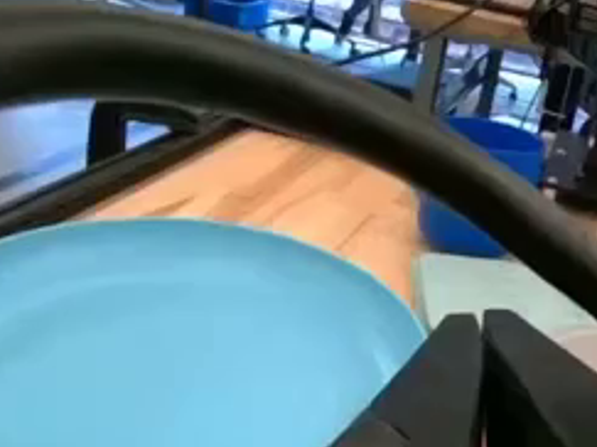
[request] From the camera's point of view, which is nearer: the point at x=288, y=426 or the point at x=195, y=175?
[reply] the point at x=288, y=426
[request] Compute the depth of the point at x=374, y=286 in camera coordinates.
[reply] ~454 mm
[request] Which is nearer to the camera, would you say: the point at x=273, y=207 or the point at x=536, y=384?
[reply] the point at x=536, y=384
